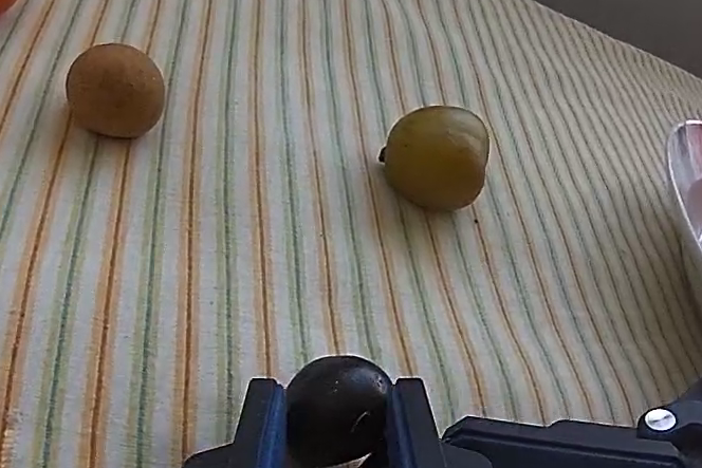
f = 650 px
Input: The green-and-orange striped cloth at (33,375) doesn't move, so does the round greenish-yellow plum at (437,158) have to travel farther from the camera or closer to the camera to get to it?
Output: closer
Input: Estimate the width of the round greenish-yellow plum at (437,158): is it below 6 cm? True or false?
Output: true
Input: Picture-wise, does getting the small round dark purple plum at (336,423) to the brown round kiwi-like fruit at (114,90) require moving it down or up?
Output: up
